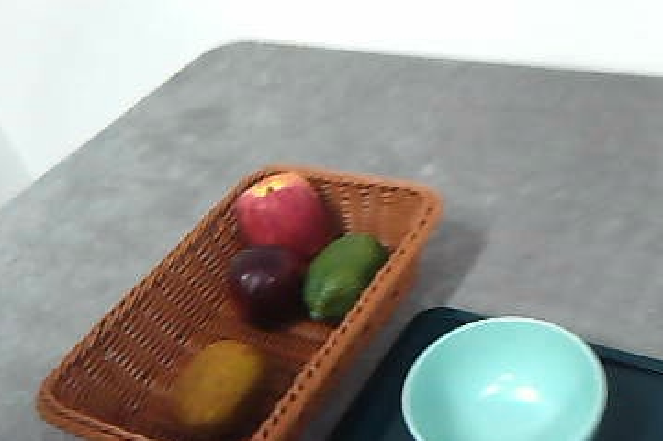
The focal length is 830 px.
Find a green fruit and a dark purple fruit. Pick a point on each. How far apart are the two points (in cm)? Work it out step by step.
Green fruit: at (351, 258), depth ≈ 60.6 cm
Dark purple fruit: at (265, 276), depth ≈ 60.6 cm
Offset in the image plane ≈ 6.5 cm
Depth offset = 60.6 - 60.6 = 0.0 cm
Distance = √(offset in the image plane² + depth offset²) = √(6.5² + 0.0²) = 6.5 cm
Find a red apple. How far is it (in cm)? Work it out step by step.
Pixel: (281, 212)
Opposite edges: (244, 240), (320, 202)
Span in pixels = √((320 - 244)² + (240 - 202)²) = 85 px
Real span ≈ 6.7 cm
Depth = focal length × real span / span in pixels = 830 × 6.7 / 85 = 65.4 cm
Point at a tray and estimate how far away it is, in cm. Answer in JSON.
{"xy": [107, 394], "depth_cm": 60.0}
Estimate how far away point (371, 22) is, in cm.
95.5
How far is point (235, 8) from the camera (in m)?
1.028
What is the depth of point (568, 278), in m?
0.637
